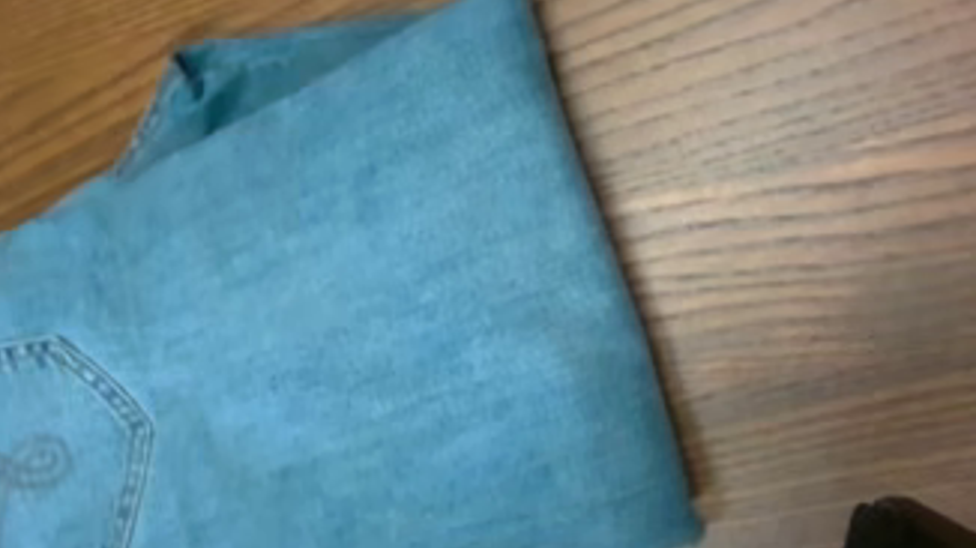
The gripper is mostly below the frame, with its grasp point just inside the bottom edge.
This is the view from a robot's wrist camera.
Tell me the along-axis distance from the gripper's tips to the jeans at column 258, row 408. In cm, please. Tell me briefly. Around 23.1 cm forward.
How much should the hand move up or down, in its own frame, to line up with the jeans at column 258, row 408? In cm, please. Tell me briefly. Move the gripper 15.9 cm down.
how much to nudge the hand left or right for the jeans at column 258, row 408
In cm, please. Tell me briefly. Close to 5.0 cm left.
